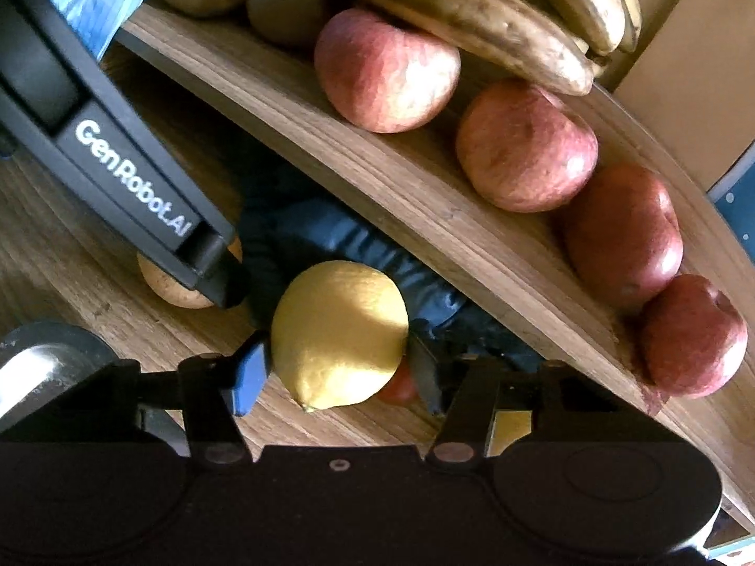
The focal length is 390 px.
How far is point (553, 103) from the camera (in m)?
0.150
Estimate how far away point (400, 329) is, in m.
0.131
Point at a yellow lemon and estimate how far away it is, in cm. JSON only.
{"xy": [339, 328], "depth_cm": 12.5}
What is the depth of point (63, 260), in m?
0.159
